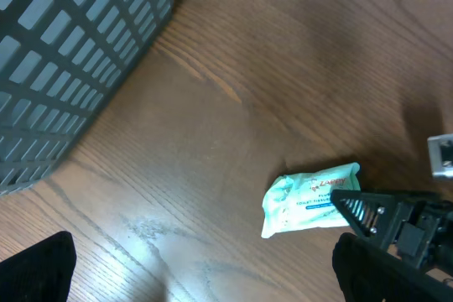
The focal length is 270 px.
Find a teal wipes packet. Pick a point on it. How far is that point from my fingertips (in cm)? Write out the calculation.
Where the fingertips would meet: pixel (199, 247), depth ≈ 9.5 cm
Teal wipes packet: pixel (298, 206), depth ≈ 34.0 cm
Forward = object depth − fingertip depth = 34.0 − 9.5 = 24.5 cm
Right of the fingertips ≈ 12.1 cm
Down from the fingertips ≈ 3.5 cm
Distance = √(forward² + right² + down²) = √(24.5² + 12.1² + 3.5²) = 27.5 cm
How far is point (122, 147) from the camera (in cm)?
37.7
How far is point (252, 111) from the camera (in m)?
0.371
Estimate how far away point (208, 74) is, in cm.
37.6
